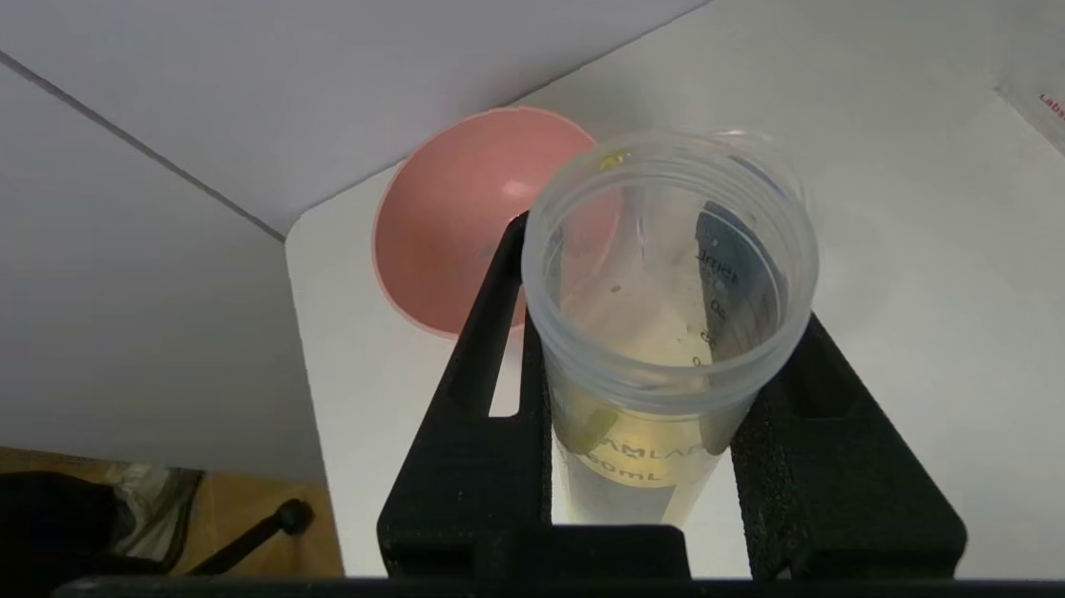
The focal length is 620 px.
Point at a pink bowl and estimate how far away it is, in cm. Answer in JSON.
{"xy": [471, 176], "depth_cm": 41.2}
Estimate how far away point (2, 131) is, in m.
0.339
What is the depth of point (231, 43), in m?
0.353
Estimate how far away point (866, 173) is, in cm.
38.5
